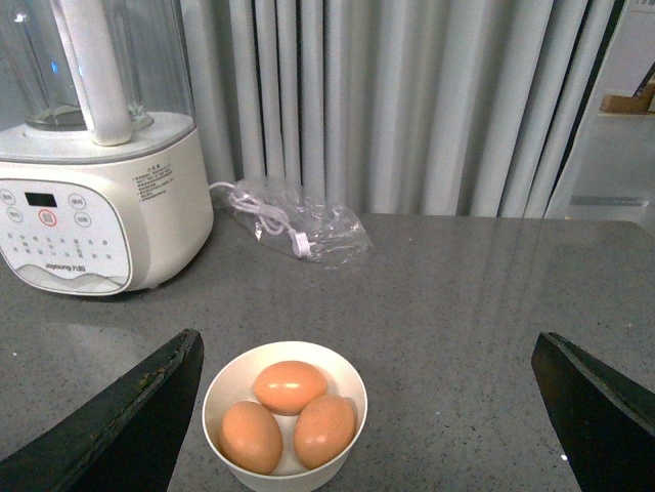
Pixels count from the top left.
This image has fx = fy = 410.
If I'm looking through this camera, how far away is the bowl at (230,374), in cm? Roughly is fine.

32 centimeters from the camera.

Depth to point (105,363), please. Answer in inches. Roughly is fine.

Depth: 15 inches.

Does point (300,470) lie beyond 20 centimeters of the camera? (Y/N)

Y

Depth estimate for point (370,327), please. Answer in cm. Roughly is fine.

It's 44 centimeters away.

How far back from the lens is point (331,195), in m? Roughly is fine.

Maybe 0.69 meters.

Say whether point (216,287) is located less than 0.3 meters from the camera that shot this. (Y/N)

N

